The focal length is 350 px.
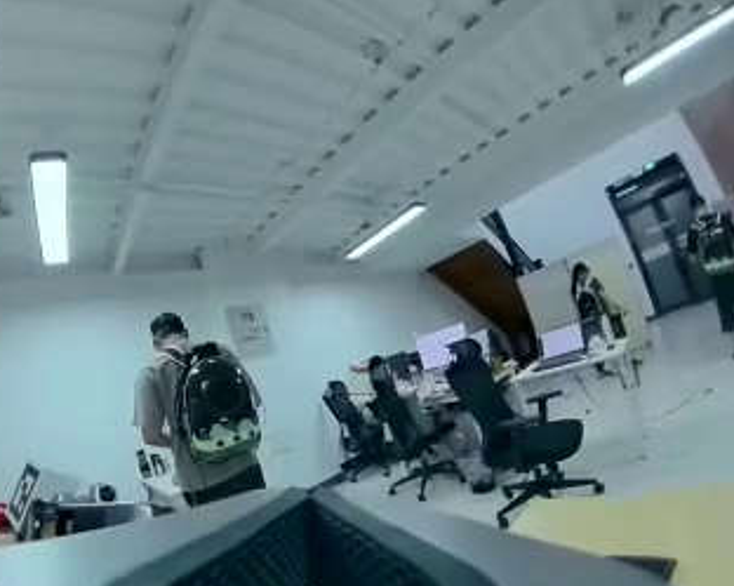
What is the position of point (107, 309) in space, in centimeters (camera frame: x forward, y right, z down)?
(275.2, -237.3, 11.5)

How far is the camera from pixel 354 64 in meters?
2.057

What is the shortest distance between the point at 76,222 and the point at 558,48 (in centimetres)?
398.0

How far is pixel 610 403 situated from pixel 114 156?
4655mm

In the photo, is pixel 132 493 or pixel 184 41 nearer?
pixel 184 41

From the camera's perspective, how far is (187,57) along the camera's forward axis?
137.5cm

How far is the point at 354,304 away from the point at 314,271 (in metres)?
0.700

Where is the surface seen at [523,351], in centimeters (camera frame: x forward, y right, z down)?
(633.3, 286.0, 102.5)

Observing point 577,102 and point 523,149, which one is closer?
point 577,102

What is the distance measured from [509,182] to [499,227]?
1975mm

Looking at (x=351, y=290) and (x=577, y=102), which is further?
(x=351, y=290)

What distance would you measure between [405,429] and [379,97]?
8.199 ft

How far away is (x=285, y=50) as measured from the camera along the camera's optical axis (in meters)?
1.780

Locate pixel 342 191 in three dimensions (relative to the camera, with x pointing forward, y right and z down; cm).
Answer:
(359.6, -23.6, -103.2)

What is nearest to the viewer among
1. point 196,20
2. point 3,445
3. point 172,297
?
point 196,20

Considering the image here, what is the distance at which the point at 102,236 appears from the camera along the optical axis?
2.607m

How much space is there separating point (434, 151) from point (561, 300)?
3568mm

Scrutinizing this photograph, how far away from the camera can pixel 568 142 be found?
3.484 m

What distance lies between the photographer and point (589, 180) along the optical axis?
725.0 centimetres

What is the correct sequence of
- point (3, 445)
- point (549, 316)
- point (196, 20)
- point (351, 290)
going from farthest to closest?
point (549, 316)
point (351, 290)
point (3, 445)
point (196, 20)

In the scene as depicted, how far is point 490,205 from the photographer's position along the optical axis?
4299mm

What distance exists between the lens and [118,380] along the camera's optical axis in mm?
2600

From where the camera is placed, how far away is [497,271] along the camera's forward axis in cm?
556.2
